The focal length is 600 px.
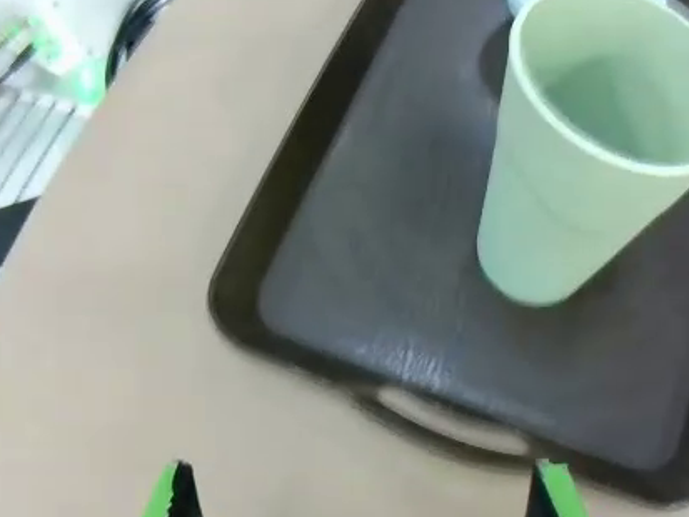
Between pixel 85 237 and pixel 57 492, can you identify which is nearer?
pixel 57 492

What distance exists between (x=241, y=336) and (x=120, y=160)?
0.518ft

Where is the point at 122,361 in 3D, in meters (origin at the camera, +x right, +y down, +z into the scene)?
(-0.128, 0.057, 0.328)

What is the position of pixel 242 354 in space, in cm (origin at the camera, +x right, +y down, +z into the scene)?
(-5.6, 5.2, 32.5)

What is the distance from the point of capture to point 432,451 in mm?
297

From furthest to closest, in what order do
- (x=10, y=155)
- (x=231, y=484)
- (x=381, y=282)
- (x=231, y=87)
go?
(x=10, y=155), (x=231, y=87), (x=381, y=282), (x=231, y=484)

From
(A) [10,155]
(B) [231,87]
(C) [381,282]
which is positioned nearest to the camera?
(C) [381,282]

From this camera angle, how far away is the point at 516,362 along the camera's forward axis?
0.310m

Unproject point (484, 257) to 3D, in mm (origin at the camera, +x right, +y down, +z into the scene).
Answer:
(75, -1, 319)

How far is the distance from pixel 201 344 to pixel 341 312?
0.080 m

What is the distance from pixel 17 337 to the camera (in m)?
0.338

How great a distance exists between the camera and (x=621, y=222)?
0.206 metres

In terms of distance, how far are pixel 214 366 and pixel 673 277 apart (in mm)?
272

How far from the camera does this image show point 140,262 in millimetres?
351

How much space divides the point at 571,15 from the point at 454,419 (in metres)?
0.203

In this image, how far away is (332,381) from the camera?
0.305 metres

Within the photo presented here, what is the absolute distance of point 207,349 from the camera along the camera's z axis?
0.327 m

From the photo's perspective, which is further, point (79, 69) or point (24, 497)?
point (79, 69)

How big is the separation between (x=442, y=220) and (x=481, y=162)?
48 mm

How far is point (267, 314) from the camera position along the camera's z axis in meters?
0.330

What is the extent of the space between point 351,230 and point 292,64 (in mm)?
136

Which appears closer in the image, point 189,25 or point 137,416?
point 137,416

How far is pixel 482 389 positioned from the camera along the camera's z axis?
12.03 inches
